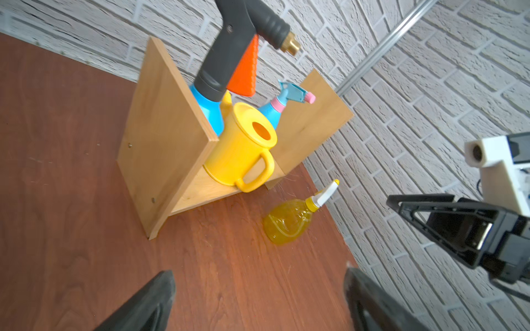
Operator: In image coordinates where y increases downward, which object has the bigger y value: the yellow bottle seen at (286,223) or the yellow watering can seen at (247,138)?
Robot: the yellow bottle
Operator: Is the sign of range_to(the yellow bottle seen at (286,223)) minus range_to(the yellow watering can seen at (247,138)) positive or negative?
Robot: positive
